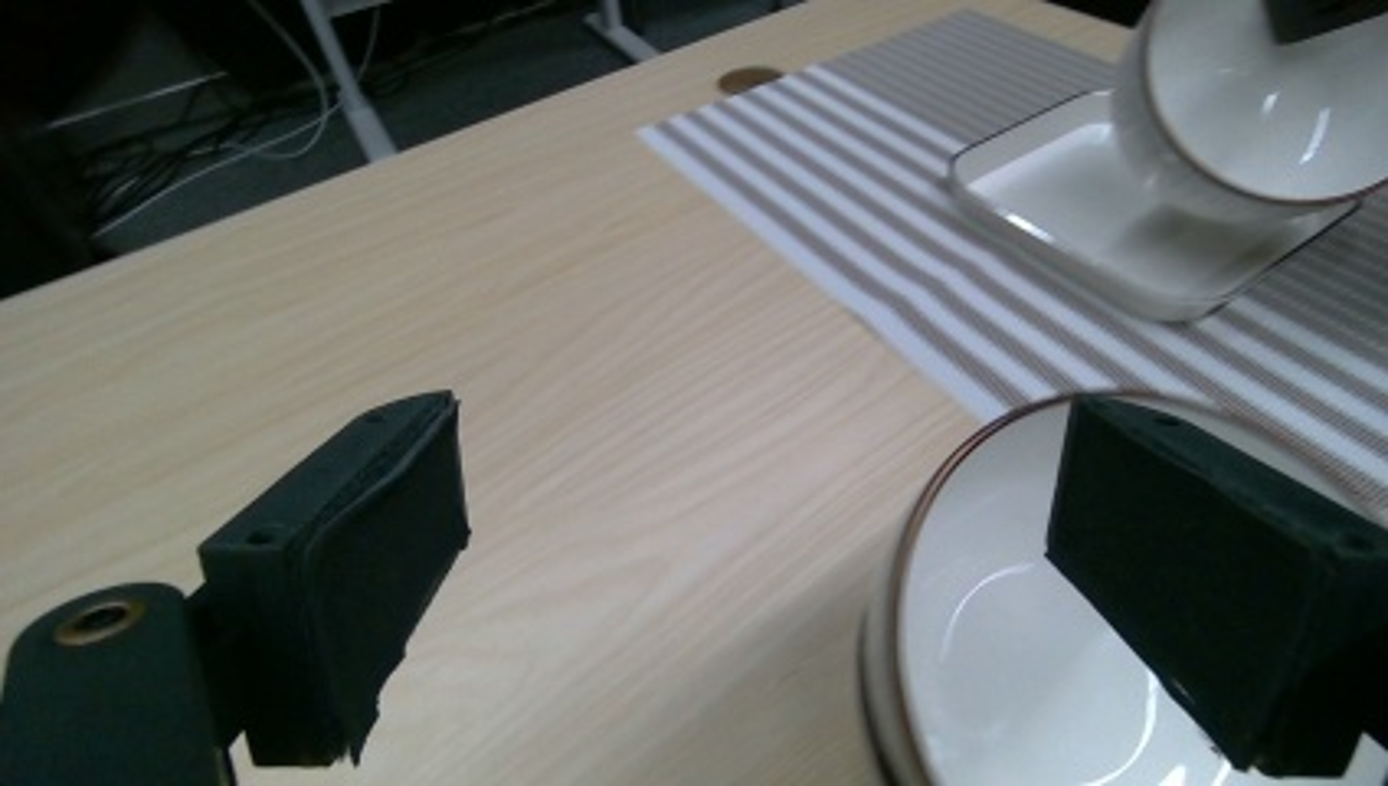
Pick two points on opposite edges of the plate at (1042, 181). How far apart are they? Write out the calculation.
Real span ~ 15.0 cm
Edge pixels: (983, 142), (1264, 267)
Span in the image = sqrt((1264 - 983)**2 + (267 - 142)**2) = 308 px
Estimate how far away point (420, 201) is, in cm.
43.5
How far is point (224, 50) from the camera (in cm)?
183.7
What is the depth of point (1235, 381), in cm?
29.4
